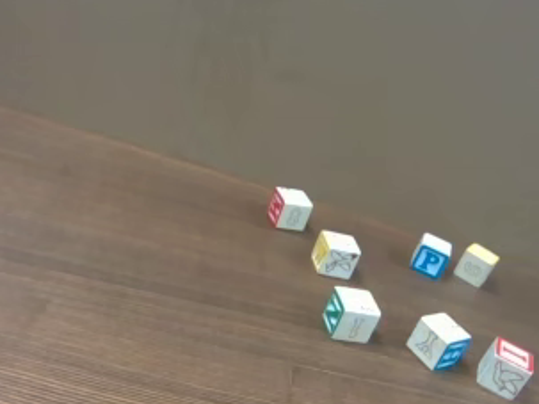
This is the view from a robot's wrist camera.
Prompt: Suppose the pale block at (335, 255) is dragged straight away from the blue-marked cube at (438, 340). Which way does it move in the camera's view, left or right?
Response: left

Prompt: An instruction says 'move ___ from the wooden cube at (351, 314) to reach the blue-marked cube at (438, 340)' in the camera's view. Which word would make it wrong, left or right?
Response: left

